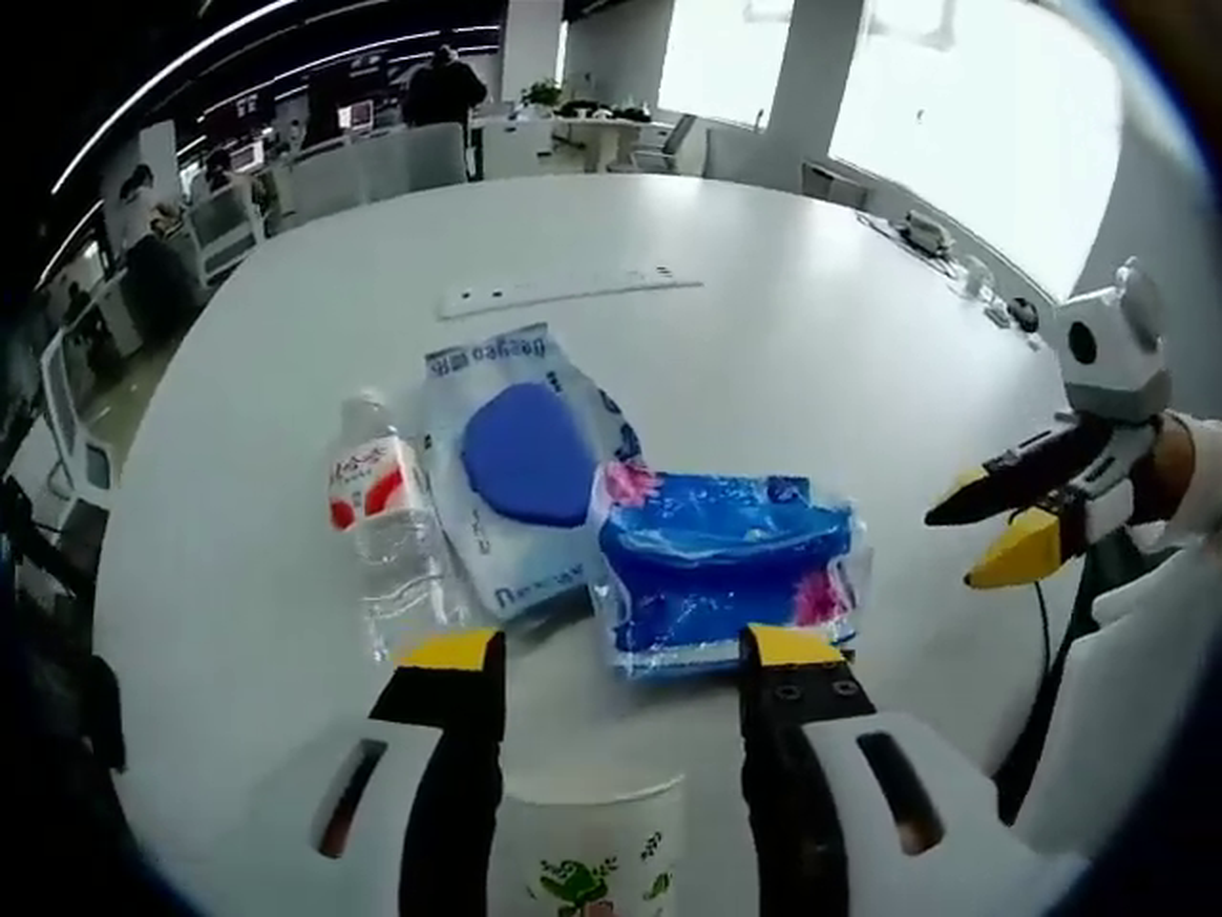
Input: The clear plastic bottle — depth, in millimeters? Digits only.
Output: 157
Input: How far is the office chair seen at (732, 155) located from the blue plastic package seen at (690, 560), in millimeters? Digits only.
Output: 1451
